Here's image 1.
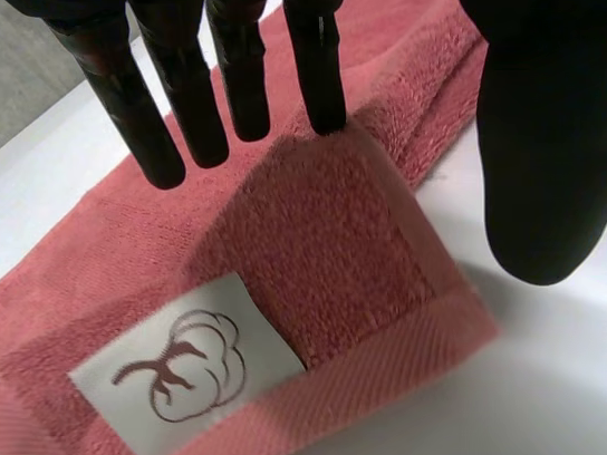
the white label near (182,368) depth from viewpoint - 14.7 centimetres
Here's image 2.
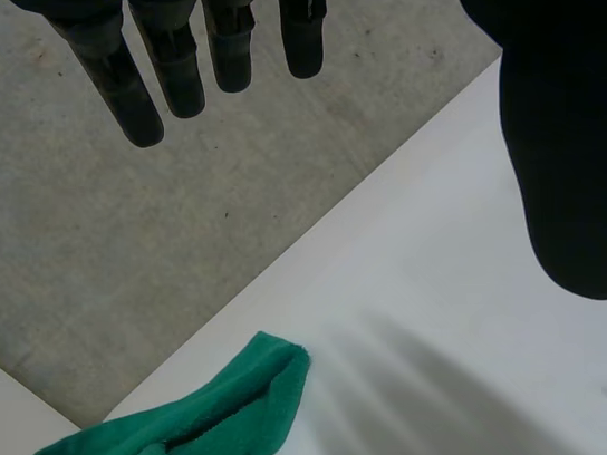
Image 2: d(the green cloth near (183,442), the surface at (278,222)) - 39.6 centimetres
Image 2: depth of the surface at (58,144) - 57.9 centimetres
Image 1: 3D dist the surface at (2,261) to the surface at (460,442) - 33.4 centimetres
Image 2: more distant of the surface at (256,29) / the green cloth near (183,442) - the surface at (256,29)
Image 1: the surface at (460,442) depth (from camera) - 12.8 centimetres
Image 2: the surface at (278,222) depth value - 67.0 centimetres
